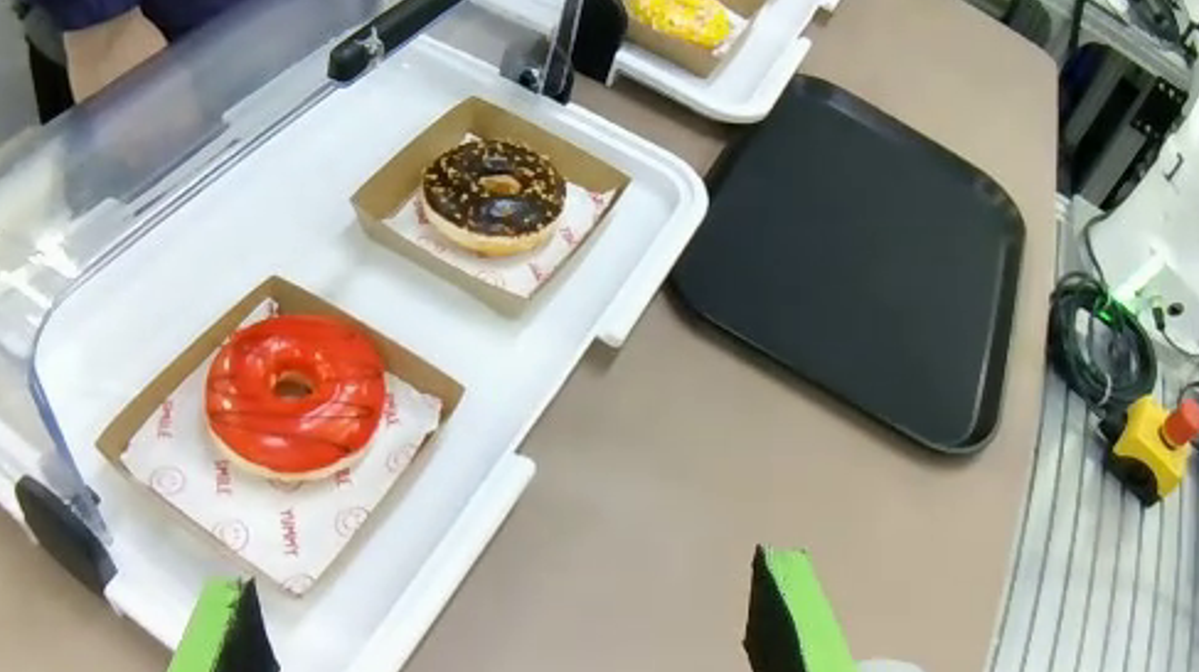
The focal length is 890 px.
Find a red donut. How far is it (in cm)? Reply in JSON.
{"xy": [296, 380], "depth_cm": 46.1}
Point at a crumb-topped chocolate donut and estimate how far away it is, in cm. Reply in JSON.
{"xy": [493, 195], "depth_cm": 56.3}
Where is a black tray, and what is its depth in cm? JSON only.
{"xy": [855, 254], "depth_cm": 62.8}
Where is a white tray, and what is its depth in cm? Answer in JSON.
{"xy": [345, 638], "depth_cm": 40.6}
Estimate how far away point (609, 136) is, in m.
0.63
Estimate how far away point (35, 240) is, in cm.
32.0
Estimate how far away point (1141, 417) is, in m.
0.62
